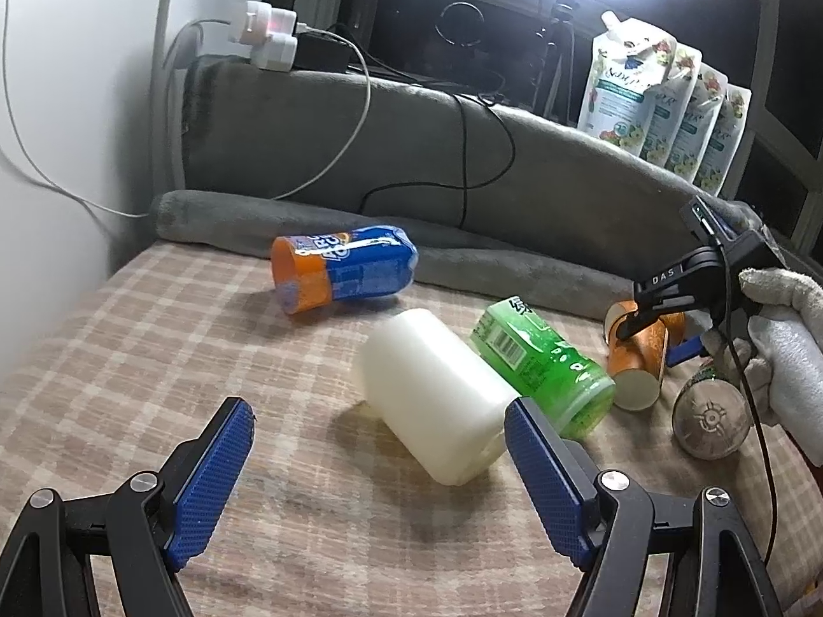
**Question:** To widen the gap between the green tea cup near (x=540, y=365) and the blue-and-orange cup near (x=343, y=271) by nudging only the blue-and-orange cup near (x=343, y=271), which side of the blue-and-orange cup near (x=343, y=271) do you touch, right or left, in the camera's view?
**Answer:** right

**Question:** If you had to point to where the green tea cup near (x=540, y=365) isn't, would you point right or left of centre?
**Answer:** left

